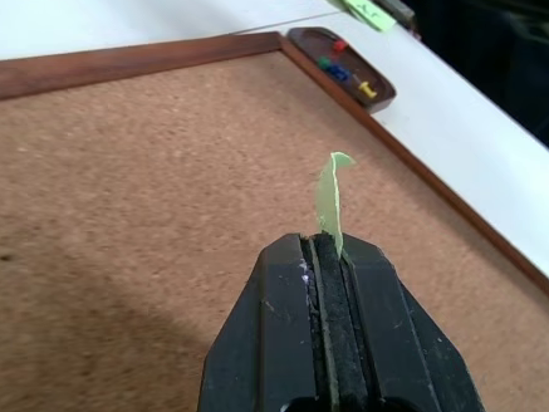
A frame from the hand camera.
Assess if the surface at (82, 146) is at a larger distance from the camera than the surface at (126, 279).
yep
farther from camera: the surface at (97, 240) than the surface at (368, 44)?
nope
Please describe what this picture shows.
A black gripper holds a small piece of pale green paper above a wood-framed corkboard, with a small brown tray of colourful pushpins on the white surface beyond it.
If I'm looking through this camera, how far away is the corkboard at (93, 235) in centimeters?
I'd estimate 15.3 cm.
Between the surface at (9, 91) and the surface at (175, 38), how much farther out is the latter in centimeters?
It's 11.0 cm farther away.
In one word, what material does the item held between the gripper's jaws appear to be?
Paper
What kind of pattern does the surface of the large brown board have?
Speckled and grainy
